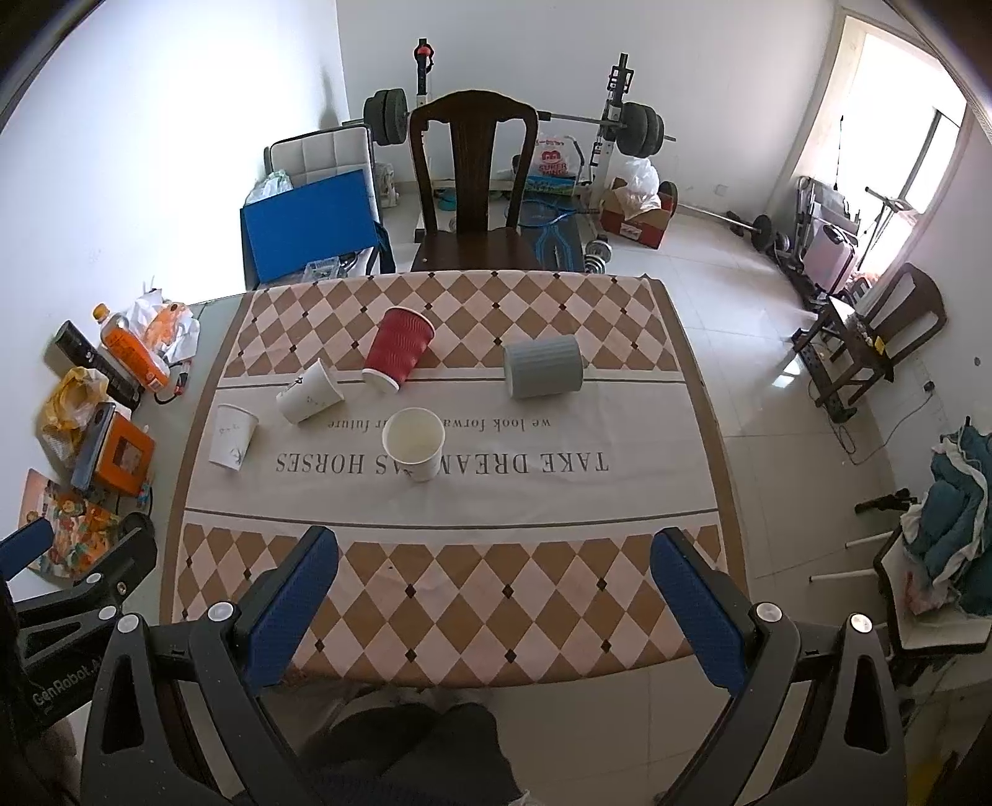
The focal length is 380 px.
If the robot picked up the white printed cup at x=235, y=423, would it need to carry it left or right to reach the grey ribbed cup at x=549, y=365?

right

Would the red ribbed cup at x=404, y=334 be too wide for fingers opened to 100 mm?

no

To reach the white paper cup at x=415, y=432, does the white printed cup at x=235, y=423 need to go left or right, judging by the image?

right

Do you think the grey ribbed cup at x=549, y=365 is narrow enough for the gripper fingers if they open to 30 mm?

no

Which side is the red ribbed cup at x=404, y=334 on compared to the white printed cup at x=235, y=423 in the image, right or left?

right

